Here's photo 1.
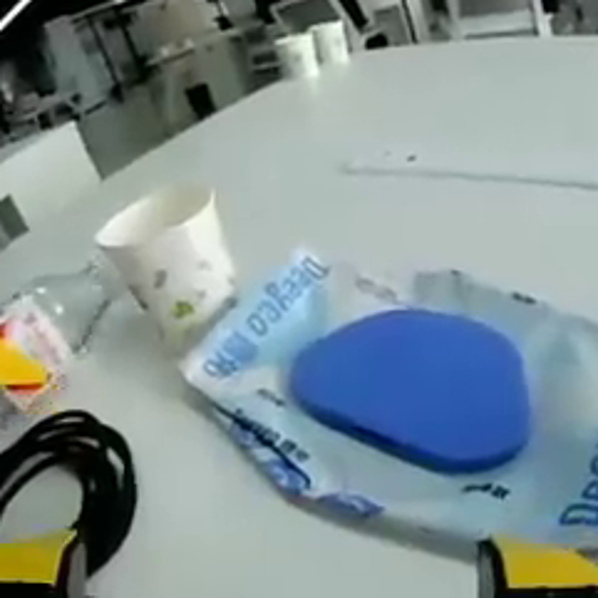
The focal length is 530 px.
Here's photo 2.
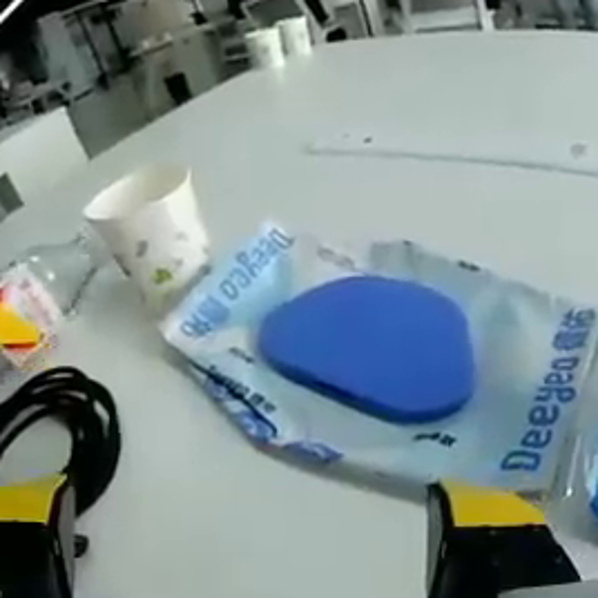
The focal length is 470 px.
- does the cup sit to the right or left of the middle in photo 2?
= left
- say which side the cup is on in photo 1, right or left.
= left
